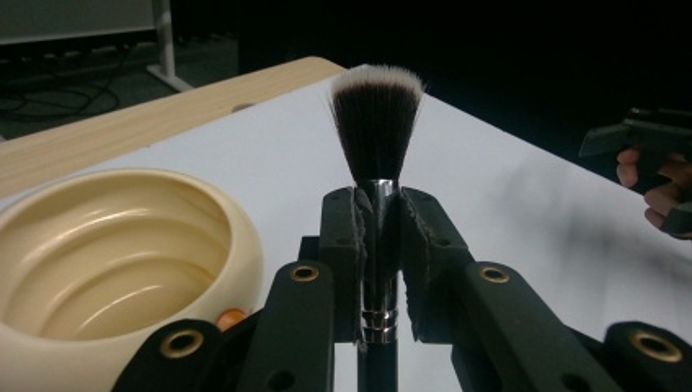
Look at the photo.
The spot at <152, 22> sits 1.55 metres from the camera.
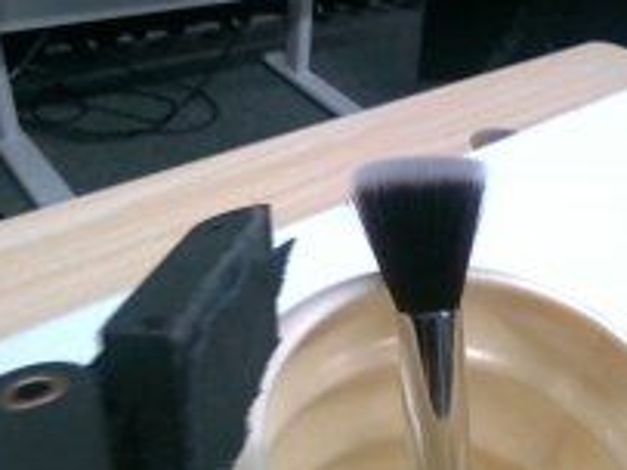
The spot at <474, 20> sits 1.52 metres from the camera.
